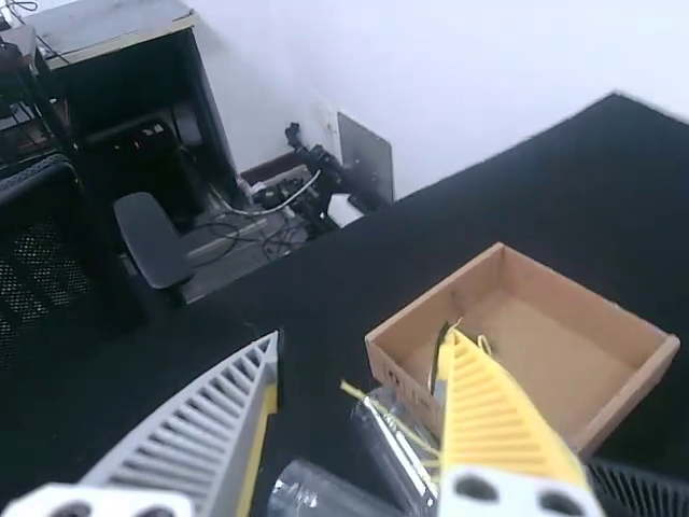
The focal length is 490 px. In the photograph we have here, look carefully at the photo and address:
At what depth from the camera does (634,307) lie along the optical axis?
0.43 meters

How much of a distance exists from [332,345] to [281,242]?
1.23 metres

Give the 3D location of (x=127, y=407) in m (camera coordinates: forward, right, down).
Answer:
(0.445, -0.187, 0.141)

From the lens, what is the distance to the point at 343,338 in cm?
45.3

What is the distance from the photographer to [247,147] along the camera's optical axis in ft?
6.19

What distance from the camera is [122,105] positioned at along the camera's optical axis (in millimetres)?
1615

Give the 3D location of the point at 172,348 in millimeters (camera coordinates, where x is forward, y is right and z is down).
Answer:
(487, -160, 95)

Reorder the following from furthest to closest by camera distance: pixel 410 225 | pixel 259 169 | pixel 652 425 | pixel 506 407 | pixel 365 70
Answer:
pixel 259 169
pixel 365 70
pixel 410 225
pixel 652 425
pixel 506 407

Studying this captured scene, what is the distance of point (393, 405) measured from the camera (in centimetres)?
39.2

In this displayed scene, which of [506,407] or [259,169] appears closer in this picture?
[506,407]

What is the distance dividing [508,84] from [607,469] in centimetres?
79.6

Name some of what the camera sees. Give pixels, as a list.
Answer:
- box [603, 414]

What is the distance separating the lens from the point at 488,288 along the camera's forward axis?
0.48 meters

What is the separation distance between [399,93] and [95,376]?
0.94 meters

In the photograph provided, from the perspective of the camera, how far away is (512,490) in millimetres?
74

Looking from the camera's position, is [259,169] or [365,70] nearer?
[365,70]

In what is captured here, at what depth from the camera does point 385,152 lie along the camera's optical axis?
1339 mm

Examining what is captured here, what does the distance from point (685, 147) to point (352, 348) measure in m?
0.48
